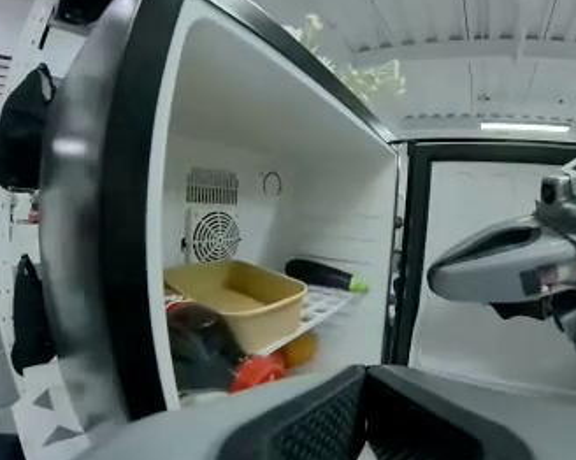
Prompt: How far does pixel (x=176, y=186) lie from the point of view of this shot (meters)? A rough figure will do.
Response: About 0.35 meters

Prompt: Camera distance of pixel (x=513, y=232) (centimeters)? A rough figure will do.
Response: About 16 centimeters

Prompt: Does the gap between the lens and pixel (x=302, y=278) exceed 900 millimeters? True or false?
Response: False

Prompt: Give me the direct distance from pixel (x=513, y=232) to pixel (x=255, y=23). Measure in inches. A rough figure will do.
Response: About 10 inches

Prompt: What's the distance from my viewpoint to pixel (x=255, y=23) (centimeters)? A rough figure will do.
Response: About 15 centimeters

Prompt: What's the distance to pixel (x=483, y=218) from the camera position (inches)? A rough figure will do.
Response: About 12 inches

